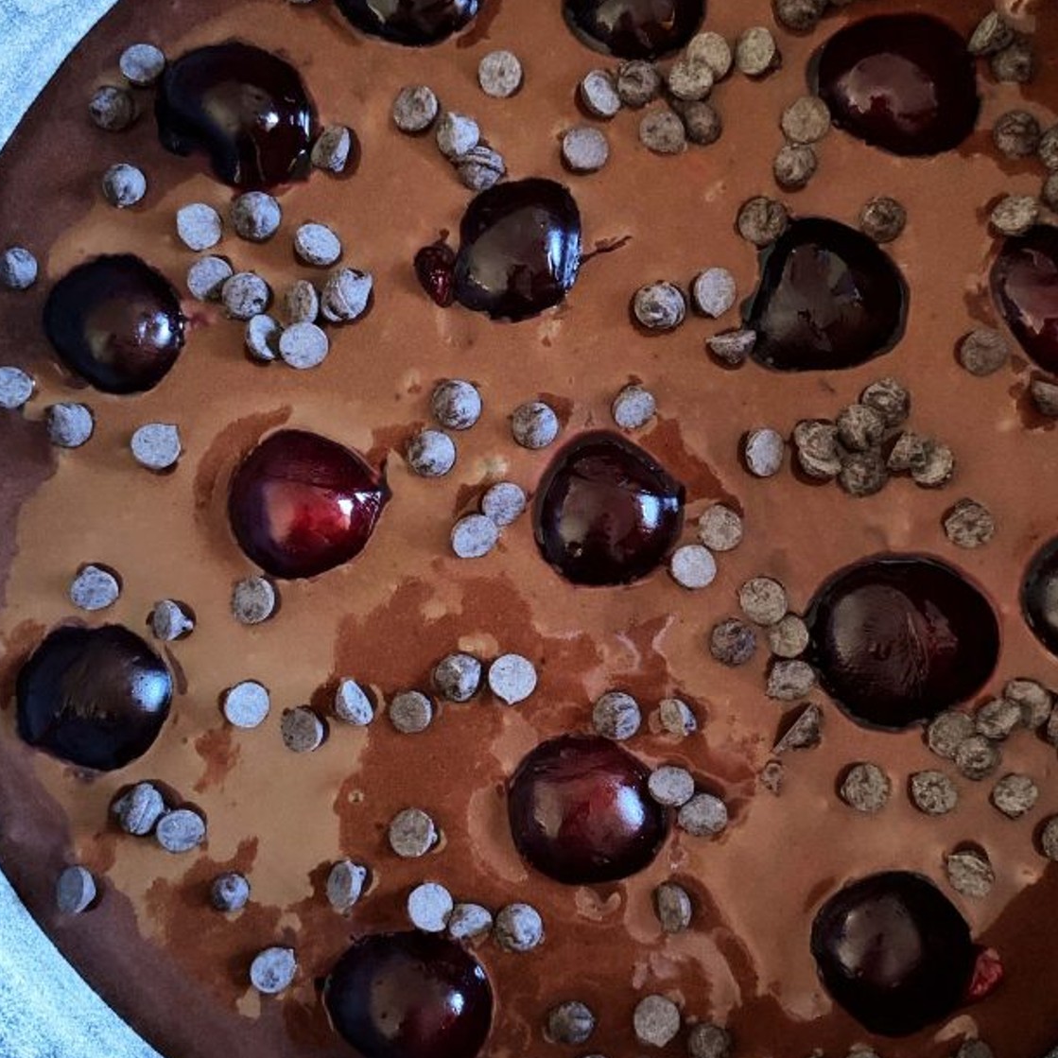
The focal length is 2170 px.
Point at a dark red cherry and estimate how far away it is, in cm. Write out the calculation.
Pixel: (902, 639)
Opposite edges: (811, 638), (997, 639)
Size in the image = sqrt((997 - 811)**2 + (639 - 638)**2) = 186 px
Actual size ~ 2.5 cm
Distance = focal length * actual size / size in the image = 2170 * 2.5 / 186 = 29.2 cm
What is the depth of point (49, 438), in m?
0.30
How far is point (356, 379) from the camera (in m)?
0.30
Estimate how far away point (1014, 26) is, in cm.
29.6
